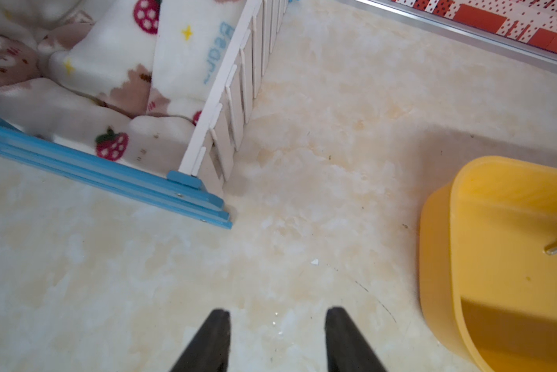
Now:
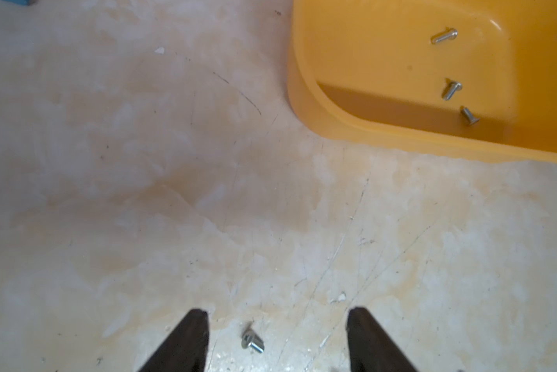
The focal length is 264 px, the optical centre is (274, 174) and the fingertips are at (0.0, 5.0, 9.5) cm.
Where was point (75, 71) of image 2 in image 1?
[255, 280]
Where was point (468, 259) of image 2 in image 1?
out of view
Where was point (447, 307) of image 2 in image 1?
out of view
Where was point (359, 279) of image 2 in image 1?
out of view
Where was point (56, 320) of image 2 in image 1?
out of view
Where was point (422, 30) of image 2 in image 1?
[536, 241]
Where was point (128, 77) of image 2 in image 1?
[292, 285]
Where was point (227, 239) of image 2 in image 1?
out of view
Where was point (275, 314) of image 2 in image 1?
out of view
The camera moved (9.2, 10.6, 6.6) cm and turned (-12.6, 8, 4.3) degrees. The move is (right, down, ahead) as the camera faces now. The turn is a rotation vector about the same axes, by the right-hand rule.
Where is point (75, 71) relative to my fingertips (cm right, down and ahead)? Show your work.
Match in image 1: (255, 280)
Lens distortion: small
With the camera's turn undone = (255, 280) rotated by (12.6, -8, -4.3) degrees = (225, 221)
Shift in x = 225 - 75 = 150 px
Pixels from centre = 225 - 274 = -49 px
Depth = (focal length * move right - pixels from centre * move ahead) / shift = (264 * 9.2 - (-49) * 6.6) / 150 = (2428.8 - (-323.4)) / 150 = 2752.2 / 150 = 18.3 cm
Right of the camera ≈ -13.9 cm
Down from the camera ≈ -6.7 cm
Offset = (right, down, depth) - fingertips = (-13.9, -6.7, 18.3) - (0.0, 5.0, 9.5) = (-13.9, -11.7, 8.8) cm
Would the fingertips close on that exact spot? no
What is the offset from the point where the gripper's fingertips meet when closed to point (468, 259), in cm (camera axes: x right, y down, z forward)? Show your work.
Match in image 1: out of view, so can't triangulate
Depth by eye ≈ 23.0 cm
Right of the camera ≈ 17.0 cm
Down from the camera ≈ 6.9 cm
Offset = (right, down, depth) - fingertips = (17.0, 6.9, 23.0) - (0.0, 5.0, 9.5) = (17.0, 1.9, 13.5) cm
Would the fingertips close on that exact spot? no
